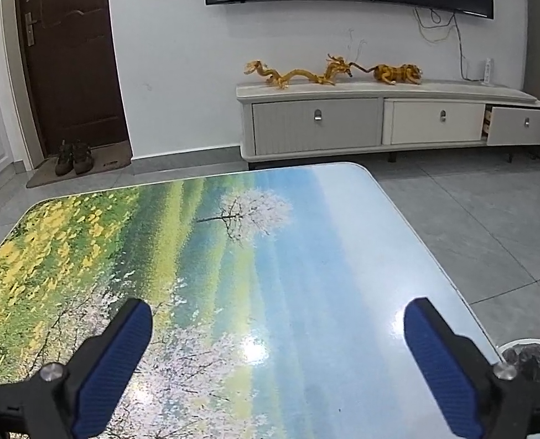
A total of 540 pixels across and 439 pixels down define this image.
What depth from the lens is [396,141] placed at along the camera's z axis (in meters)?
1.49

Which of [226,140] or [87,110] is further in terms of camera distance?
[87,110]

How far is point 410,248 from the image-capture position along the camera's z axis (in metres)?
0.35

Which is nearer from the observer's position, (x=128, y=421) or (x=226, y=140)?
(x=128, y=421)

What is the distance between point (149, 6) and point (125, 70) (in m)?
0.34

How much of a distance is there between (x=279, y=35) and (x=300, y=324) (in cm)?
150.9

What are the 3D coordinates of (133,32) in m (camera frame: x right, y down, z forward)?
(-0.669, -0.892, 1.363)

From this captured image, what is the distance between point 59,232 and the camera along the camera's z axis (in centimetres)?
42.8

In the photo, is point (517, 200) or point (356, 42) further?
point (356, 42)

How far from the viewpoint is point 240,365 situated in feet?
0.81

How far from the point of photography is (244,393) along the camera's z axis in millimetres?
224

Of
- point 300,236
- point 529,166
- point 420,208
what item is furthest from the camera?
point 529,166

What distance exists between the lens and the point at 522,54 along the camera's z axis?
1544 millimetres

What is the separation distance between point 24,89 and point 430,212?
269.5cm

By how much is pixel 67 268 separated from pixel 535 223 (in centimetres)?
155.1

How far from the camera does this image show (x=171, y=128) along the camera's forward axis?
1.65m

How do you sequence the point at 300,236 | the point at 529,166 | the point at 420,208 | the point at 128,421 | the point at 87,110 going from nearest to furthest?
the point at 128,421, the point at 300,236, the point at 420,208, the point at 529,166, the point at 87,110

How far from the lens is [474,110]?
1.43 metres

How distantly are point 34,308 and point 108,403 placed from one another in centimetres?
31.5

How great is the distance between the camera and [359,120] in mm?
1423

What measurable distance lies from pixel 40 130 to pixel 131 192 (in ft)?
7.56

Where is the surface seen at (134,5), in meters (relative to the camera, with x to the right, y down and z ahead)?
(-0.656, -1.011, 1.292)

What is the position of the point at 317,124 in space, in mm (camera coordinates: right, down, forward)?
(203, -408, 1411)
